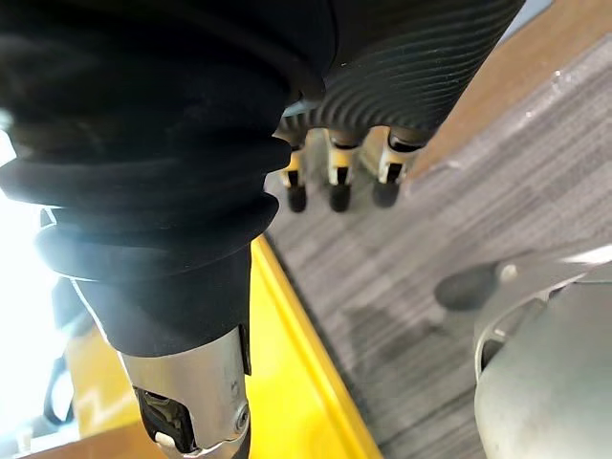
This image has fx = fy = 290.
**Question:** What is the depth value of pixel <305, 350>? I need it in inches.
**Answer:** 16.2 in

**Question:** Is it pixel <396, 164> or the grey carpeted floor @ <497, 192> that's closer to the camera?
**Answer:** pixel <396, 164>

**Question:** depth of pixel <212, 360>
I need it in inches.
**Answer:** 3.1 in

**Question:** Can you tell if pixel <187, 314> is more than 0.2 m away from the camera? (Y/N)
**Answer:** N

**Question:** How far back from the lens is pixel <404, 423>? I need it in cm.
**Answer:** 52.2 cm

